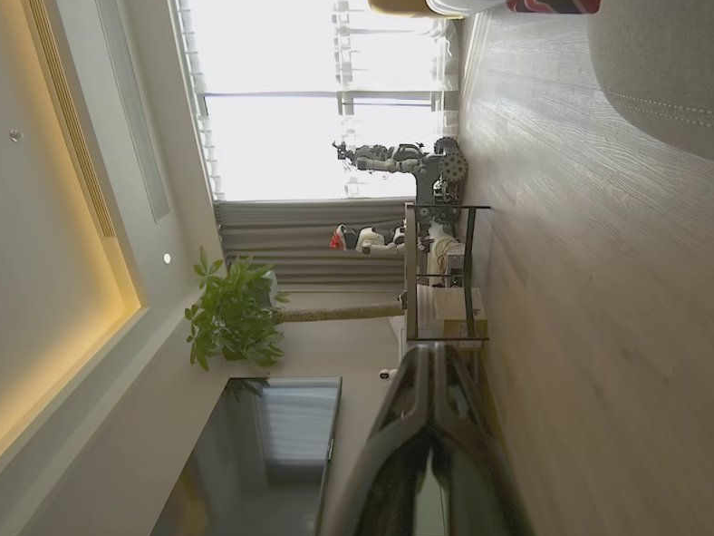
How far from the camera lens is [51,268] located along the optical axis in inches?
128.46

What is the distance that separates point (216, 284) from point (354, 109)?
191.5cm

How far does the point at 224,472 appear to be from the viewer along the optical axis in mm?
2685

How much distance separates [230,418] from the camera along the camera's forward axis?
307.4 centimetres

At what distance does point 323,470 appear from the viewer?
8.245 feet

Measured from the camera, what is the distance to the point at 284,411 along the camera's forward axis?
301.2 centimetres

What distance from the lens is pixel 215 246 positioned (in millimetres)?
4681

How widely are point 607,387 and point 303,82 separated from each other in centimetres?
369.3

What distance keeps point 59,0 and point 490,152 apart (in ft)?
9.705

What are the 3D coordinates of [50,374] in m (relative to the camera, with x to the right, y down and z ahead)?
(-1.948, 0.687, 3.165)

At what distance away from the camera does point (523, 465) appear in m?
1.804

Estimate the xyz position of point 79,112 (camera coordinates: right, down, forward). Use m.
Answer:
(-1.869, -1.057, 3.397)

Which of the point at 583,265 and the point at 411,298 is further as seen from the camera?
the point at 411,298

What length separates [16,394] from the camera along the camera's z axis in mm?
2910

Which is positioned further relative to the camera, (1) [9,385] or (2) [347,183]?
(2) [347,183]

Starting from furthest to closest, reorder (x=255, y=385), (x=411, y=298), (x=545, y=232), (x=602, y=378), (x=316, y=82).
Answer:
(x=316, y=82) → (x=255, y=385) → (x=411, y=298) → (x=545, y=232) → (x=602, y=378)

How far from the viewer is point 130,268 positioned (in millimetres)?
3851

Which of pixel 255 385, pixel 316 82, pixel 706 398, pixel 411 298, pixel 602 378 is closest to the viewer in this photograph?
pixel 706 398

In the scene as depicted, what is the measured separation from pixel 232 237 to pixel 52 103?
1.705 metres

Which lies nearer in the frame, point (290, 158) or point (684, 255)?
point (684, 255)

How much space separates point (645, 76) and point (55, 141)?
12.849 ft

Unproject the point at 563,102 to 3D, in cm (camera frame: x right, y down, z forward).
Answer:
(61.8, -50.2, 130.0)

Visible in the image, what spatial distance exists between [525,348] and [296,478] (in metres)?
1.505
